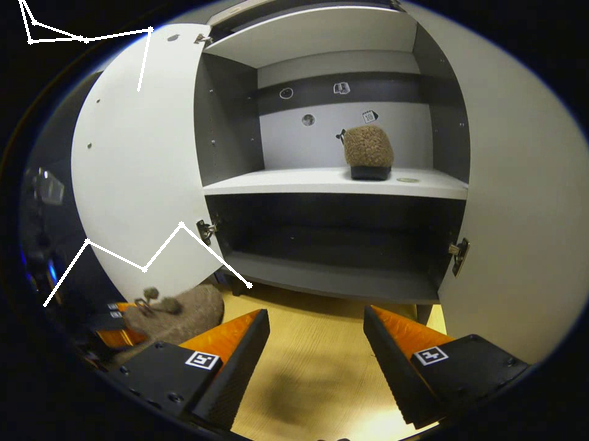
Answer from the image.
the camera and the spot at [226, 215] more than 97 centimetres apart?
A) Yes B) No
B
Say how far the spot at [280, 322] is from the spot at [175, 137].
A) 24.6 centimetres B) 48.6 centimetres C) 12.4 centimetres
B
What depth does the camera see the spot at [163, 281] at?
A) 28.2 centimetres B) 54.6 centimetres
A
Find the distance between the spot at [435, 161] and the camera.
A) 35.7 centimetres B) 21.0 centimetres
A
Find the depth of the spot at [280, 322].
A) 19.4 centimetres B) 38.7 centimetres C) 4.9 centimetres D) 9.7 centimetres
B
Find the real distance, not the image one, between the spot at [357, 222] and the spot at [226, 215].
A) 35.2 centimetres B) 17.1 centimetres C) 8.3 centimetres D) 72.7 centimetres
A
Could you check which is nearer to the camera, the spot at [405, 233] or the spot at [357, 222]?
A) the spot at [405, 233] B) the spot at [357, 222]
A
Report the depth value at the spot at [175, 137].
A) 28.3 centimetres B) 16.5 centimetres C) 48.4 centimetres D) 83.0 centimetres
A
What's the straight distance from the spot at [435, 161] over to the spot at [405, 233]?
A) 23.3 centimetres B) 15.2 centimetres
A
